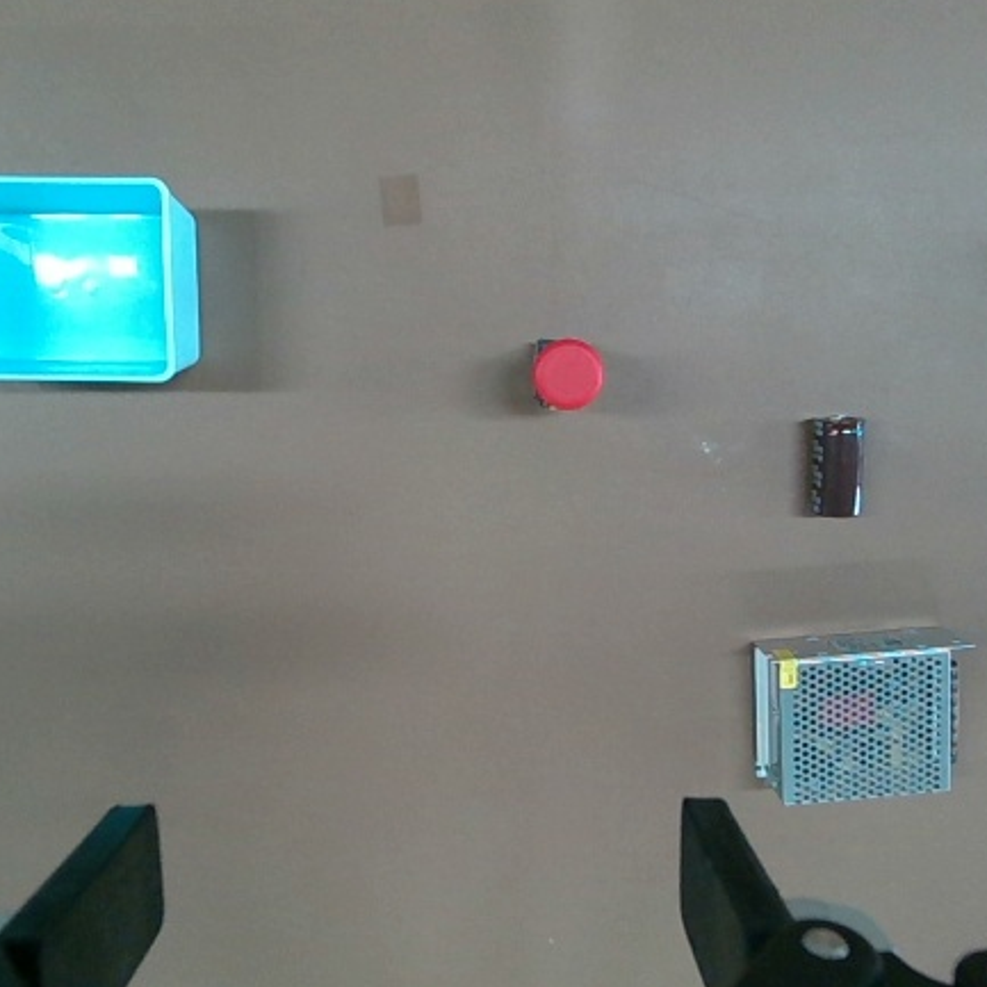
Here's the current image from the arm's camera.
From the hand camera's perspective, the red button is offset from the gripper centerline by 4 inches up.
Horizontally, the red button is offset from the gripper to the right.
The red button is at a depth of 19 inches.
